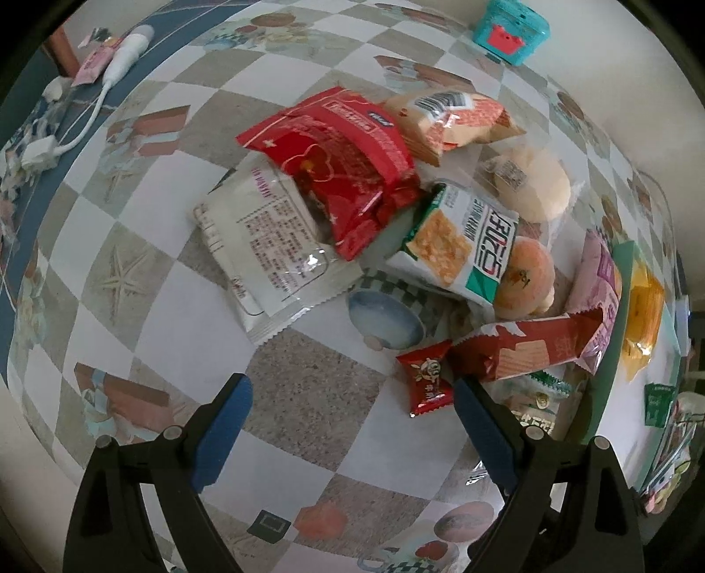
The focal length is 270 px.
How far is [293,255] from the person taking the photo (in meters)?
0.12

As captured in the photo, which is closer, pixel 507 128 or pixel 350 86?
pixel 507 128

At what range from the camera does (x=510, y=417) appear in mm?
74

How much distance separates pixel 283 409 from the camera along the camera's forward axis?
0.420ft

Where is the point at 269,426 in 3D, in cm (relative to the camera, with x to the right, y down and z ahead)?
(-4.3, 6.4, 12.6)

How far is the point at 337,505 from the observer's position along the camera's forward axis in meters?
0.12

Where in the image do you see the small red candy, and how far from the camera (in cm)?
(426, 382), 12.4 cm

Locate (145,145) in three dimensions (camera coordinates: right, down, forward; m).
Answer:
(-0.152, -0.116, 0.130)

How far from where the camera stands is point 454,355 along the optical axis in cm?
12.2

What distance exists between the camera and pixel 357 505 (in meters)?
0.13

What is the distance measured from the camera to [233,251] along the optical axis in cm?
11.5

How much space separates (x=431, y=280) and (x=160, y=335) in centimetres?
14.5

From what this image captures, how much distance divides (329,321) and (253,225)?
6.0 cm

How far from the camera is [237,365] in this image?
12.7 centimetres

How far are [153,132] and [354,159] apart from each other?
16.6cm

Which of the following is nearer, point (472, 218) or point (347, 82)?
point (472, 218)

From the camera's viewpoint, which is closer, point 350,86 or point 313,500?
point 313,500

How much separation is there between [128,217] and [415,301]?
189 mm
